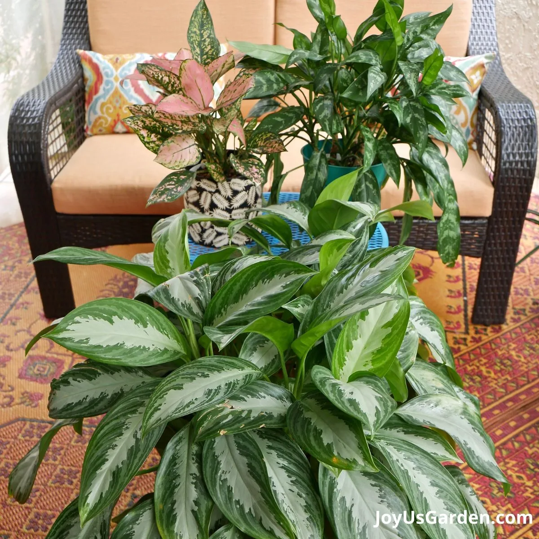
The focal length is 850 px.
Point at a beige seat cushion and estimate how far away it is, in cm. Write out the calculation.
Pixel: (391, 195)
Endpoints: (283, 164), (493, 190)
Size in pixels = √((493 − 283)² + (190 − 164)²) = 212 px
True size ≈ 52.4 cm
Depth = focal length × true size / size in pixels = 850 × 52.4 / 212 = 210.1 cm
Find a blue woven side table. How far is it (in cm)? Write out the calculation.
Pixel: (296, 234)
Endpoints: (189, 239), (385, 229)
Size in pixels = √((385 − 189)² + (239 − 229)²) = 196 px
True size ≈ 42.1 cm
Depth = focal length × true size / size in pixels = 850 × 42.1 / 196 = 182.6 cm
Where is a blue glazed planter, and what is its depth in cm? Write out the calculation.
Pixel: (341, 170)
Endpoints: (301, 152), (384, 178)
Size in pixels = √((384 − 301)² + (178 − 152)²) = 87 px
True size ≈ 18.1 cm
Depth = focal length × true size / size in pixels = 850 × 18.1 / 87 = 176.8 cm
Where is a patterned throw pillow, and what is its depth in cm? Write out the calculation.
Pixel: (118, 89)
Endpoints: (85, 100), (226, 51)
Size in pixels = √((226 − 85)² + (100 − 51)²) = 149 px
True size ≈ 42.1 cm
Depth = focal length × true size / size in pixels = 850 × 42.1 / 149 = 240.2 cm
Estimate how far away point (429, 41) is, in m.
1.651
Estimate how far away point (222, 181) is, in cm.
167.1
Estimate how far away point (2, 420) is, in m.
1.975
